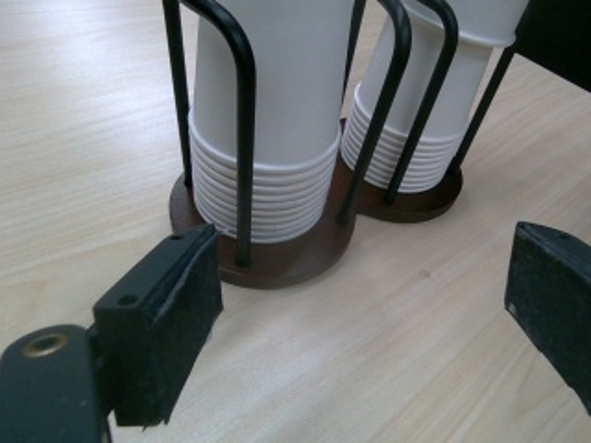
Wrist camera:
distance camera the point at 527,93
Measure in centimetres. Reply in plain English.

The camera's distance to the point at 527,93 comes out to 42.0 centimetres.

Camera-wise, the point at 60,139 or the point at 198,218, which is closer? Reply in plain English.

The point at 60,139 and the point at 198,218 differ in depth, and the closer of them is the point at 198,218.

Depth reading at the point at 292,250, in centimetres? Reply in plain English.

From the viewpoint of this photo, the point at 292,250 is 21.7 centimetres away.

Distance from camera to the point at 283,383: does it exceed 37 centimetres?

no

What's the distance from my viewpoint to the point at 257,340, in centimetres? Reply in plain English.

The point at 257,340 sits 19.2 centimetres from the camera.

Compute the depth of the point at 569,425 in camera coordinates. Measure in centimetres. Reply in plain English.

From the viewpoint of this photo, the point at 569,425 is 18.0 centimetres away.

